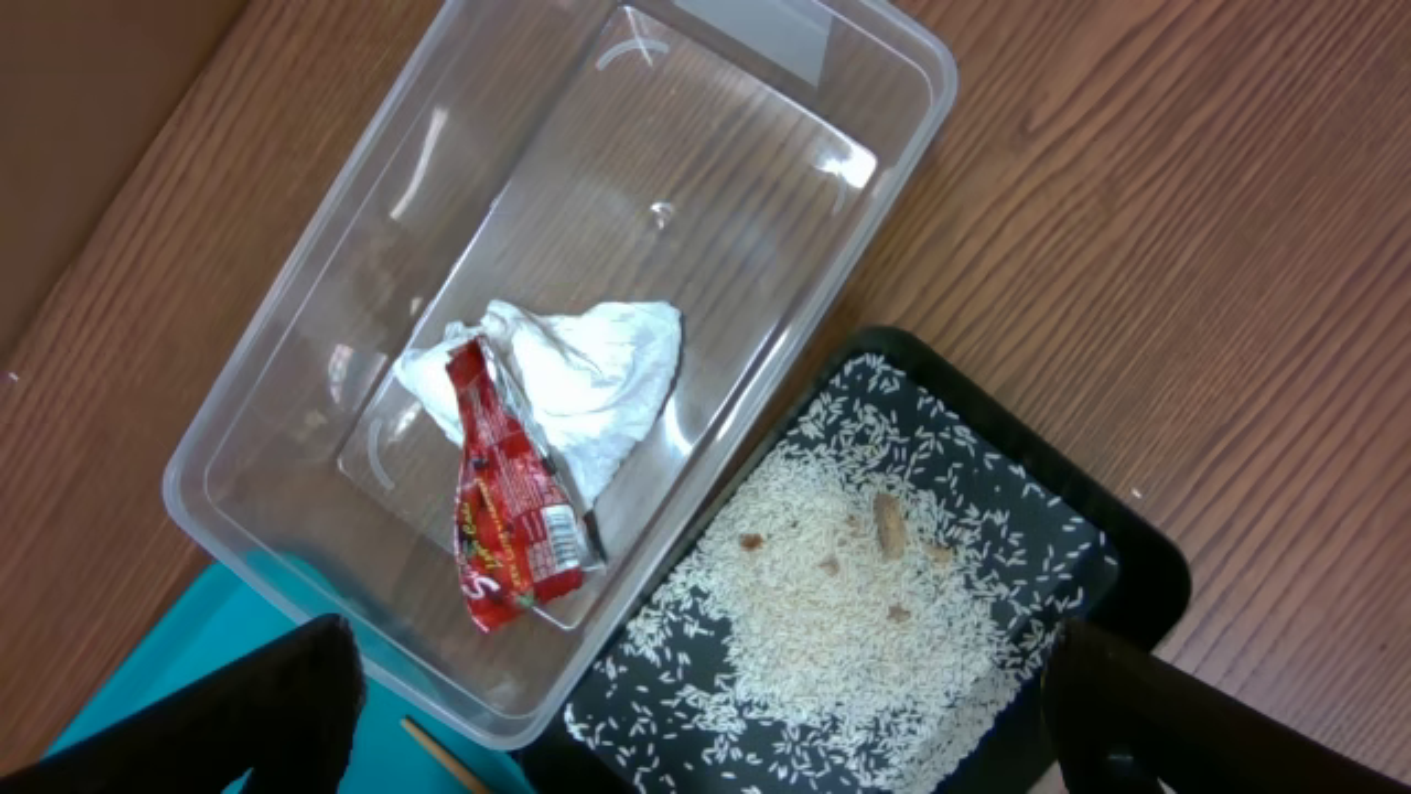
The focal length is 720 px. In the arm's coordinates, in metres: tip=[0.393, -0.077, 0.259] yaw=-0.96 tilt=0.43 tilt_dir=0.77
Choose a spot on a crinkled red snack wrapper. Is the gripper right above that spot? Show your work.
Crinkled red snack wrapper: pixel (521, 537)
Spot straight below the gripper: (740, 462)
Gap right in the image ≈ -0.104 m
Gap up in the image ≈ -0.035 m
Image right, in the arm's axes = (cos(yaw), sin(yaw)) = (cos(-0.96), sin(-0.96)) = (0.574, -0.819)
Image up, in the arm's axes = (-sin(yaw), cos(yaw)) = (0.819, 0.574)
Move = gap right × image right + gap up × image up = -0.104 × (0.574, -0.819) + (-0.035) × (0.819, 0.574) = (-0.088, 0.065) m
Goal = tip + move = (0.393, -0.077) + (-0.088, 0.065) = (0.305, -0.012) m
Length of the move = √((-0.088)² + 0.065²) = 0.109 m
Lined up (within 0.02 m)? 0.109 ≥ 0.02, so no
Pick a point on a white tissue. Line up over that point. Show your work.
White tissue: pixel (589, 362)
Spot straight below the gripper: (740, 462)
Gap right in the image ≈ -0.073 m
Gap up in the image ≈ 0.049 m
Image right, in the arm's axes = (cos(yaw), sin(yaw)) = (cos(-0.96), sin(-0.96)) = (0.574, -0.819)
Image up, in the arm's axes = (-sin(yaw), cos(yaw)) = (0.819, 0.574)
Move = gap right × image right + gap up × image up = -0.073 × (0.574, -0.819) + 0.049 × (0.819, 0.574) = (-0.002, 0.088) m
Goal = tip + move = (0.393, -0.077) + (-0.002, 0.088) = (0.391, 0.011) m
Length of the move = √((-0.002)² + 0.088²) = 0.088 m
Lined up before the move (within 0.02 m)? 0.088 ≥ 0.02, so no
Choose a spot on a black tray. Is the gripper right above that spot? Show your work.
Black tray: pixel (1138, 607)
Spot straight below the gripper: (740, 462)
Gap right in the image ≈ 0.181 m
Gap up in the image ≈ -0.062 m
Image right, in the arm's axes = (cos(yaw), sin(yaw)) = (cos(-0.96), sin(-0.96)) = (0.574, -0.819)
Image up, in the arm's axes = (-sin(yaw), cos(yaw)) = (0.819, 0.574)
Move = gap right × image right + gap up × image up = 0.181 × (0.574, -0.819) + (-0.062) × (0.819, 0.574) = (0.053, -0.184) m
Goal = tip + move = (0.393, -0.077) + (0.053, -0.184) = (0.446, -0.261) m
Length of the move = √(0.053² + (-0.184)²) = 0.191 m
Lined up (within 0.02 m)? 0.191 ≥ 0.02, so no
